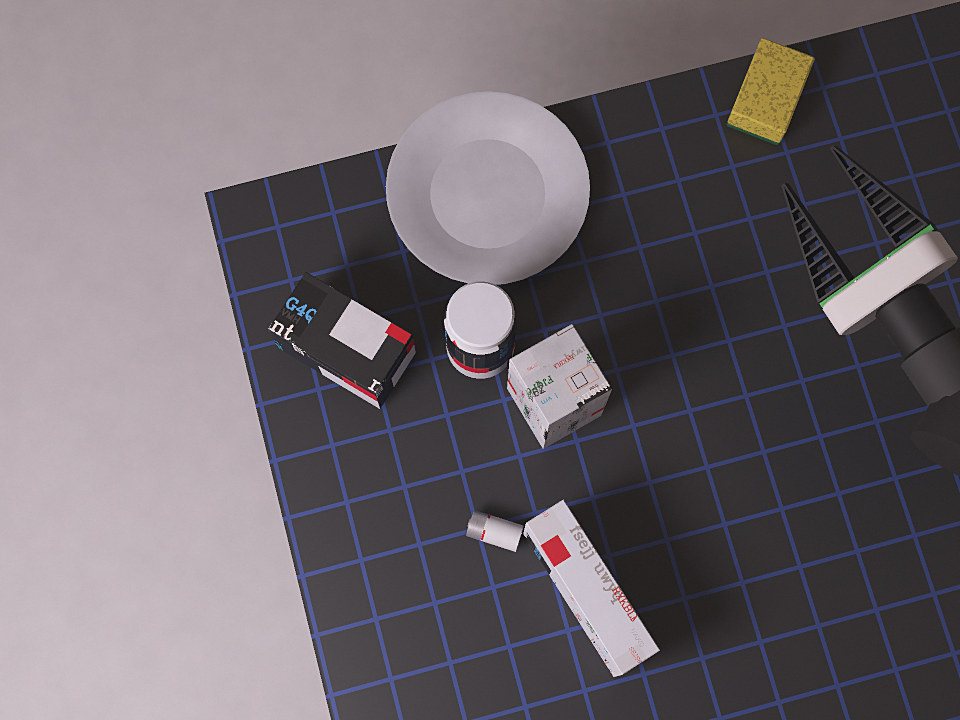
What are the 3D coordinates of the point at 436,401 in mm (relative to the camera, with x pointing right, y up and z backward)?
(-43, -41, -1487)

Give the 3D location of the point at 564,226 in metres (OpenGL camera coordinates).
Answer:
(0.084, 0.133, -1.510)

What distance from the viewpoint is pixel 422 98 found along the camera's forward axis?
2304mm

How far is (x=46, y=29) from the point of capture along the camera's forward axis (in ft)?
7.64

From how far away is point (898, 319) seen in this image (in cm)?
127.4

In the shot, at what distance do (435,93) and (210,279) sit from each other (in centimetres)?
44.1

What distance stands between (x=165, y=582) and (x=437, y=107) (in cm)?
92.5

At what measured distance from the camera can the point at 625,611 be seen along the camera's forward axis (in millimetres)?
1353

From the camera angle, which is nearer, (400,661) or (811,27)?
(400,661)

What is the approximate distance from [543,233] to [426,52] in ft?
2.91

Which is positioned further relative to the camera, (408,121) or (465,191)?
(408,121)

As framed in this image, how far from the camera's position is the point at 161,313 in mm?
2228

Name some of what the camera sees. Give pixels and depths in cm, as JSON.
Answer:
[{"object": "jar", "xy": [480, 329], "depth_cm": 137.0}, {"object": "sponge", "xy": [770, 91], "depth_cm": 152.1}]

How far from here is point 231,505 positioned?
216.5 cm

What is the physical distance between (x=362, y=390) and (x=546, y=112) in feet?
1.12

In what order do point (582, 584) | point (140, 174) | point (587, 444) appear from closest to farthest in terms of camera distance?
point (582, 584)
point (587, 444)
point (140, 174)

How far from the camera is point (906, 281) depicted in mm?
1269

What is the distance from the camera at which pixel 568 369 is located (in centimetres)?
136.2
